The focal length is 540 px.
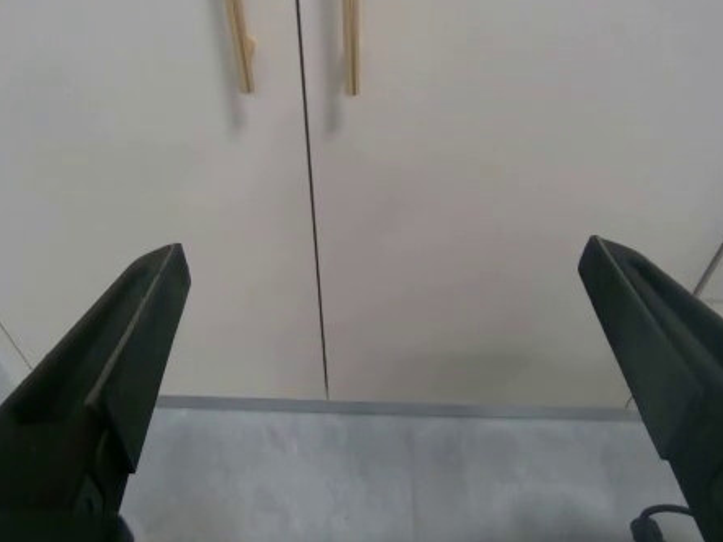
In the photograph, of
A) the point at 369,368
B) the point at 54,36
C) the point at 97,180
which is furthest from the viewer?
the point at 369,368

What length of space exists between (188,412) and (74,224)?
374 mm

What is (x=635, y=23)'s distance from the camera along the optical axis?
0.37 m

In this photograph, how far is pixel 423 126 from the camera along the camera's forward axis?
0.42 meters

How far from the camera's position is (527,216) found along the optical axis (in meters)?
0.48

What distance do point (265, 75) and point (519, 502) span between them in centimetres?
59.7

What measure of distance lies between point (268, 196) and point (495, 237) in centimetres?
21.1

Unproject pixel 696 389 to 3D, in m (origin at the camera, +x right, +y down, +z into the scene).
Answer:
(0.055, 0.019, 0.088)

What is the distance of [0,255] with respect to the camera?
0.51m

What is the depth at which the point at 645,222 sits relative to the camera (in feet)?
1.62

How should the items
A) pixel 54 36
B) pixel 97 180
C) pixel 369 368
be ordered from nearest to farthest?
pixel 54 36, pixel 97 180, pixel 369 368

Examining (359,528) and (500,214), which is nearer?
(500,214)

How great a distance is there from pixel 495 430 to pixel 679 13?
1.806ft

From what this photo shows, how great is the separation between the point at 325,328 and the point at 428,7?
1.094ft

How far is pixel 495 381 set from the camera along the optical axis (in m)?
0.66

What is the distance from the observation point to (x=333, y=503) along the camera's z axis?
26.92 inches

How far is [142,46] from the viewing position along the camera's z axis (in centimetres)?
37.6

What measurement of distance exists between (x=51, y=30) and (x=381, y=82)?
23.4 centimetres

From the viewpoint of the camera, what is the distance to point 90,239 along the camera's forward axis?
49.3cm

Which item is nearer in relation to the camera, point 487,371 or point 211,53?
point 211,53

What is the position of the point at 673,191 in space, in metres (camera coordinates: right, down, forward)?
(0.271, -0.069, 0.470)

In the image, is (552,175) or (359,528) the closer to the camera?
(552,175)

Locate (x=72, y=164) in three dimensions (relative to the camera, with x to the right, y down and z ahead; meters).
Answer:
(-0.241, -0.089, 0.440)
